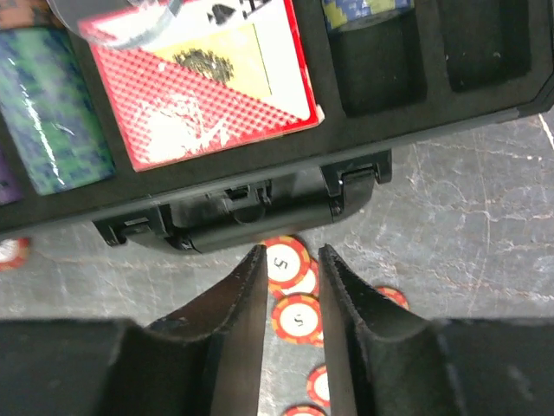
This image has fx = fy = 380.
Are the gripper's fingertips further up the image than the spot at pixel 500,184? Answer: No.
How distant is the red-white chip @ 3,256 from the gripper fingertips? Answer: Close to 22.8 cm.
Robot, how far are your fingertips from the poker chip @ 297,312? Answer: That's about 13.0 cm.
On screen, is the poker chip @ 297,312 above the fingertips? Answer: No.
